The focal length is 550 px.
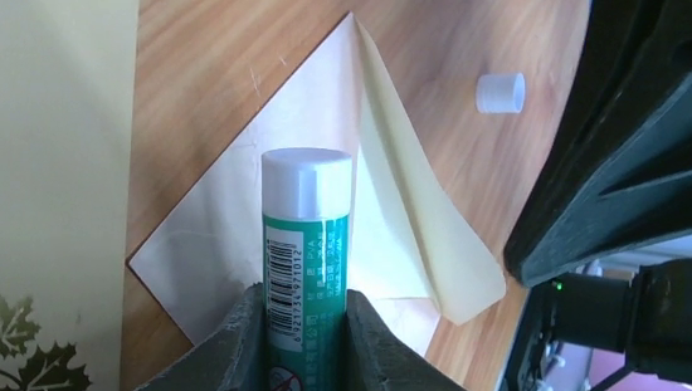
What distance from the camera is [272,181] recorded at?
0.364 ft

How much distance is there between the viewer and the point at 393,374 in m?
0.09

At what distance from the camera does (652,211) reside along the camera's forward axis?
18.8 centimetres

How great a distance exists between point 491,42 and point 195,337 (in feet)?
0.79

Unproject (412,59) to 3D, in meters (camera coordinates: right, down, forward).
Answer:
(0.026, -0.055, 0.227)

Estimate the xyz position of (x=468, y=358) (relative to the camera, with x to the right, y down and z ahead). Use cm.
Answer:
(7.4, 10.0, 33.0)

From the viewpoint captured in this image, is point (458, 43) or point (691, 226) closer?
point (691, 226)

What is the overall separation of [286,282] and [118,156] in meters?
0.04

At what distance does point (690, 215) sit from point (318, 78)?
0.430ft

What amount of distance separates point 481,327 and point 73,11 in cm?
30.4

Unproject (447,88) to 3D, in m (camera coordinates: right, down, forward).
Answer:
(0.047, -0.049, 0.262)

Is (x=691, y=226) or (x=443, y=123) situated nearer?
(x=691, y=226)

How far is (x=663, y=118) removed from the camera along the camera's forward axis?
17.1cm

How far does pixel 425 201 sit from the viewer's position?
0.24 meters

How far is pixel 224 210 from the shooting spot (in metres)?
0.14

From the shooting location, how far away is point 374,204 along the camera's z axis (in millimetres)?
207

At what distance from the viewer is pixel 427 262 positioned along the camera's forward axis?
0.830ft

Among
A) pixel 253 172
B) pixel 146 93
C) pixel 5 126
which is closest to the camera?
pixel 5 126

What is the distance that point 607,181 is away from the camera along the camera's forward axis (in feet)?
0.57

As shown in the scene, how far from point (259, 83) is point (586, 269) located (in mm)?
417

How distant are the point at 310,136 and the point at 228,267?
5.0cm

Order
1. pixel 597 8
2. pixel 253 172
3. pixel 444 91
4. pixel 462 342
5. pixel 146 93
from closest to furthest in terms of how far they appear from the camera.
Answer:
pixel 146 93 → pixel 253 172 → pixel 597 8 → pixel 444 91 → pixel 462 342
